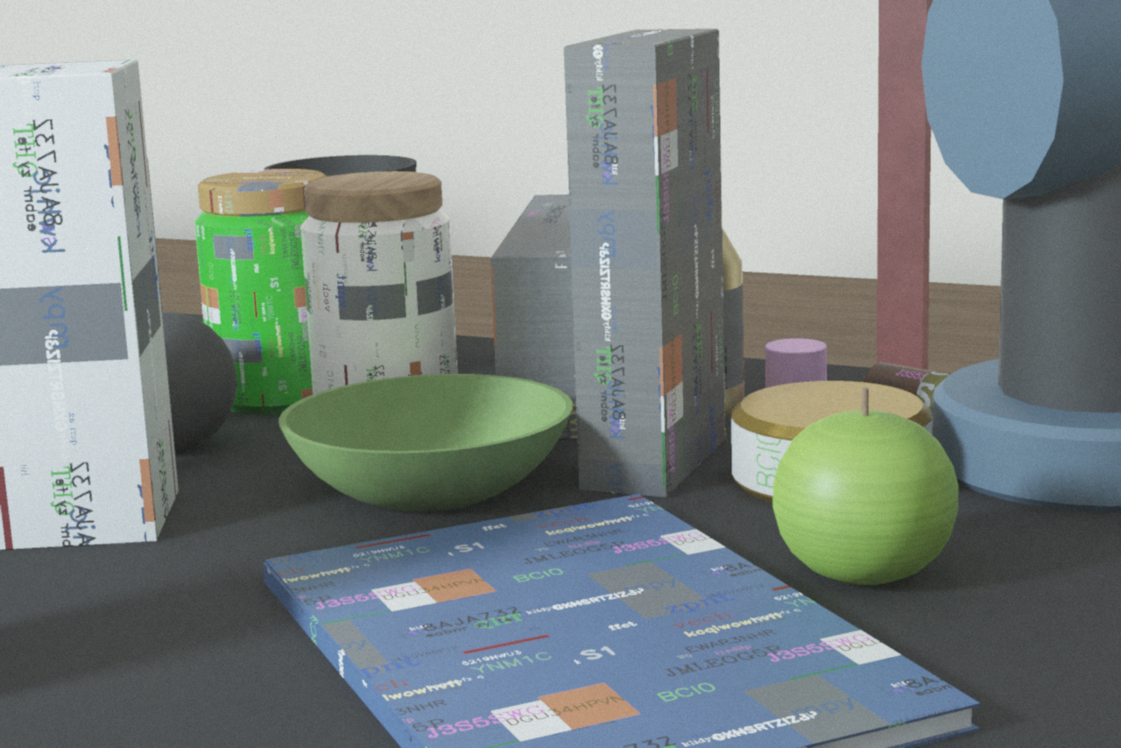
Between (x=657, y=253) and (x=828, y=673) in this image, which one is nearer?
(x=828, y=673)

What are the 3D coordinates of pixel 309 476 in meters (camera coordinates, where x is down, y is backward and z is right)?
(0.046, -0.829, -0.113)

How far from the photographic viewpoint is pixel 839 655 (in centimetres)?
59.0

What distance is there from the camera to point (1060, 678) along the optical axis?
58.8 cm

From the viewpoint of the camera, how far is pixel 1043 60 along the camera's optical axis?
70.5 centimetres

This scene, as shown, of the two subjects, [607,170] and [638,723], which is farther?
[607,170]

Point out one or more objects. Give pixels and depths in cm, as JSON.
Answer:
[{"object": "box", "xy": [645, 256], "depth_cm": 75.6}, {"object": "jar", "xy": [257, 281], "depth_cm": 91.2}]

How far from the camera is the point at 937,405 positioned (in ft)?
2.603

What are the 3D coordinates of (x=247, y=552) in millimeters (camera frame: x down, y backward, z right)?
(71, -734, -125)

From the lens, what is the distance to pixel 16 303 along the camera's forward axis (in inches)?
28.41

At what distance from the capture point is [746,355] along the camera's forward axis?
458.0 centimetres

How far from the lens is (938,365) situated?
4.408 meters

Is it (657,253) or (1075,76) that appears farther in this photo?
(657,253)

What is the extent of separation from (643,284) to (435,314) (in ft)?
0.468

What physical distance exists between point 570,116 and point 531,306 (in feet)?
0.418

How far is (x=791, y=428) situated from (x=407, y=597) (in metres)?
0.188

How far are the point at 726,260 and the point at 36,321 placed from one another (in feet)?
1.075

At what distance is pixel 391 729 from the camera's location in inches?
22.25
